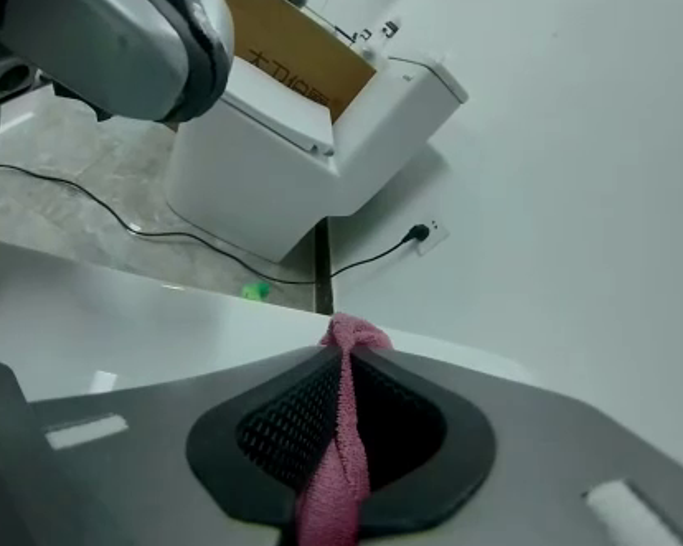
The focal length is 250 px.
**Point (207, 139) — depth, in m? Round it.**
approximately 0.47 metres

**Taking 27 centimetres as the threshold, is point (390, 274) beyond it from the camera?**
yes

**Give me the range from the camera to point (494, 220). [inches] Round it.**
approximately 17 inches

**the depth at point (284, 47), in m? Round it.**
approximately 0.61 metres

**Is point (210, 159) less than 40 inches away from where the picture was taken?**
yes

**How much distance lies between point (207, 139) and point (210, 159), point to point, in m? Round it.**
approximately 0.05 metres

